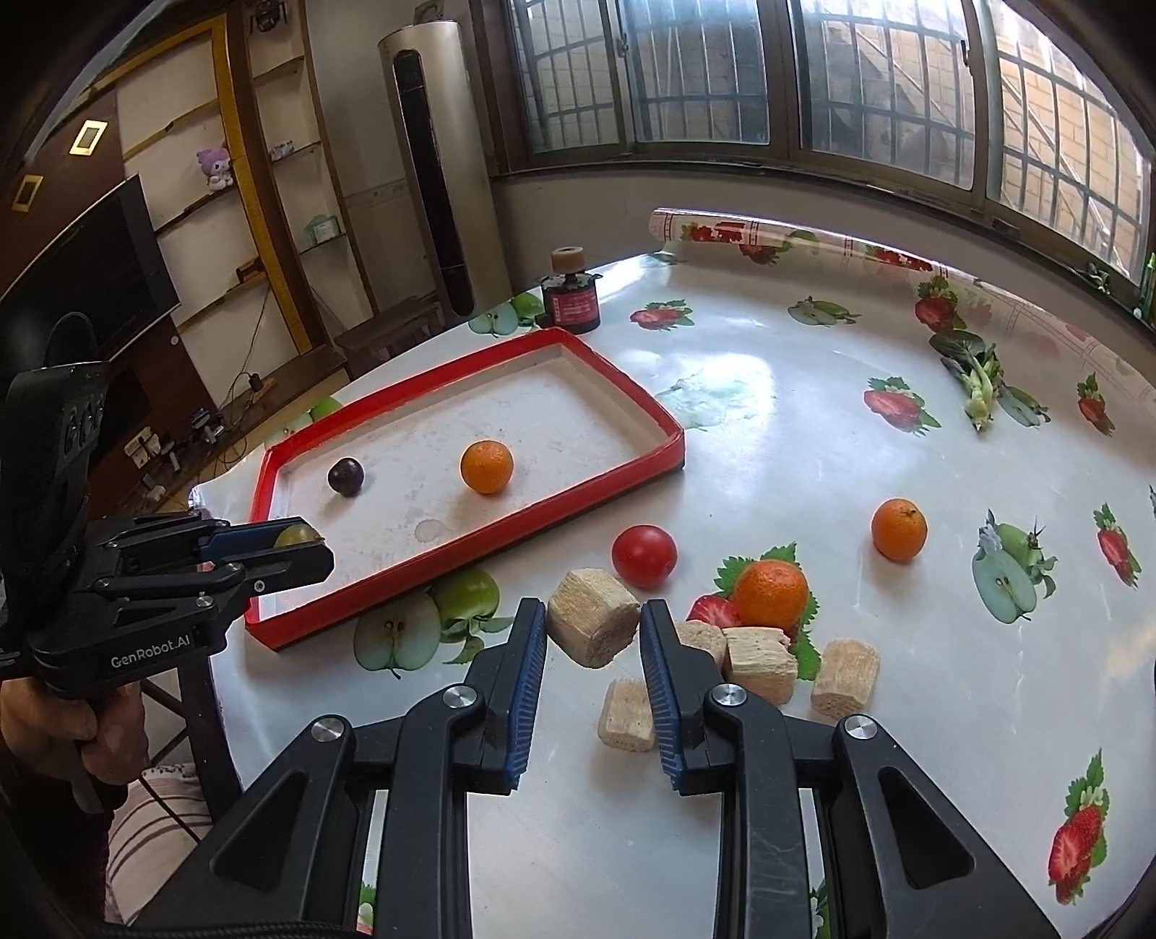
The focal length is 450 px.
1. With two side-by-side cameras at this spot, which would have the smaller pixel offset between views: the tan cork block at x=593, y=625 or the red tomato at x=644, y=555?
the red tomato
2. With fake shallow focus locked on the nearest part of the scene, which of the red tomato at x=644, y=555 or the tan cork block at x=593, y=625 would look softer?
the red tomato
